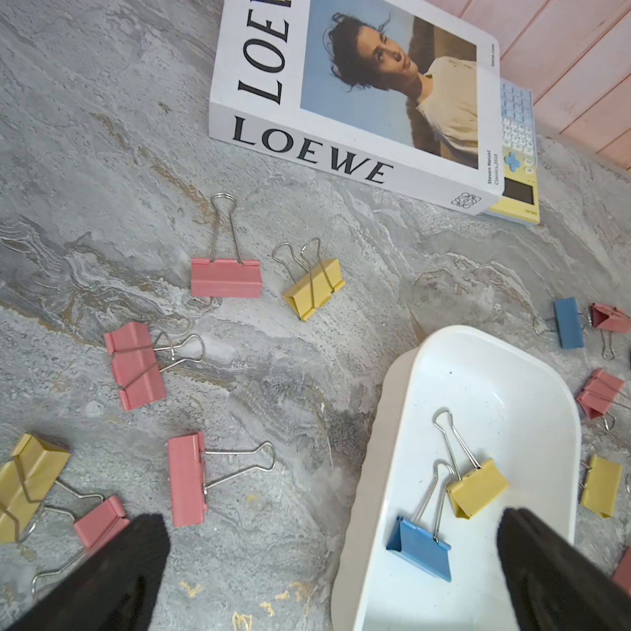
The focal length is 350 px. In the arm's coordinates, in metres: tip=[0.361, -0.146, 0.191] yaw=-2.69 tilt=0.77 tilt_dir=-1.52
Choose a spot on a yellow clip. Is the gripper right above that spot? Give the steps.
Yellow clip: at (2, 514)
Spot straight below the gripper: (247, 451)
Offset right in the picture ≈ -0.132 m
Offset up in the picture ≈ -0.024 m
Picture right, in the arm's axes = (cos(yaw), sin(yaw)) = (cos(-2.69), sin(-2.69)) = (-0.900, -0.436)
Picture up, in the arm's axes = (-sin(yaw), cos(yaw)) = (0.436, -0.900)
Move = offset right × picture right + offset up × picture up = -0.132 × (-0.900, -0.436) + (-0.024) × (0.436, -0.900) = (0.108, 0.079) m
Target = tip + move = (0.361, -0.146) + (0.108, 0.079) = (0.469, -0.067) m
Length of the move = √(0.108² + 0.079²) = 0.134 m
Lined up (within 0.02 m)? 0.134 ≥ 0.02, so no
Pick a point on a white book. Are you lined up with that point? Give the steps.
White book: at (357, 88)
Spot straight below the gripper: (247, 451)
Offset right in the picture ≈ 0.071 m
Offset up in the picture ≈ 0.272 m
Picture right, in the arm's axes = (cos(yaw), sin(yaw)) = (cos(-2.69), sin(-2.69)) = (-0.900, -0.436)
Picture up, in the arm's axes = (-sin(yaw), cos(yaw)) = (0.436, -0.900)
Move = offset right × picture right + offset up × picture up = 0.071 × (-0.900, -0.436) + 0.272 × (0.436, -0.900) = (0.055, -0.276) m
Target = tip + move = (0.361, -0.146) + (0.055, -0.276) = (0.416, -0.422) m
Length of the move = √(0.055² + (-0.276)²) = 0.281 m
Lined up (within 0.02 m)? 0.281 ≥ 0.02, so no
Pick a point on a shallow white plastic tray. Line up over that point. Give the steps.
Shallow white plastic tray: at (504, 393)
Spot straight below the gripper: (247, 451)
Offset right in the picture ≈ 0.222 m
Offset up in the picture ≈ 0.040 m
Picture right, in the arm's axes = (cos(yaw), sin(yaw)) = (cos(-2.69), sin(-2.69)) = (-0.900, -0.436)
Picture up, in the arm's axes = (-sin(yaw), cos(yaw)) = (0.436, -0.900)
Move = offset right × picture right + offset up × picture up = 0.222 × (-0.900, -0.436) + 0.040 × (0.436, -0.900) = (-0.182, -0.133) m
Target = tip + move = (0.361, -0.146) + (-0.182, -0.133) = (0.179, -0.279) m
Length of the move = √((-0.182)² + (-0.133)²) = 0.225 m
Lined up already (within 0.02 m)? 0.225 ≥ 0.02, so no
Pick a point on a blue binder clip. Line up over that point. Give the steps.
Blue binder clip: at (416, 544)
Spot straight below the gripper: (247, 451)
Offset right in the picture ≈ 0.129 m
Offset up in the picture ≈ -0.067 m
Picture right, in the arm's axes = (cos(yaw), sin(yaw)) = (cos(-2.69), sin(-2.69)) = (-0.900, -0.436)
Picture up, in the arm's axes = (-sin(yaw), cos(yaw)) = (0.436, -0.900)
Move = offset right × picture right + offset up × picture up = 0.129 × (-0.900, -0.436) + (-0.067) × (0.436, -0.900) = (-0.145, 0.004) m
Target = tip + move = (0.361, -0.146) + (-0.145, 0.004) = (0.216, -0.142) m
Length of the move = √((-0.145)² + 0.004²) = 0.145 m
Lined up already (within 0.02 m)? 0.145 ≥ 0.02, so no
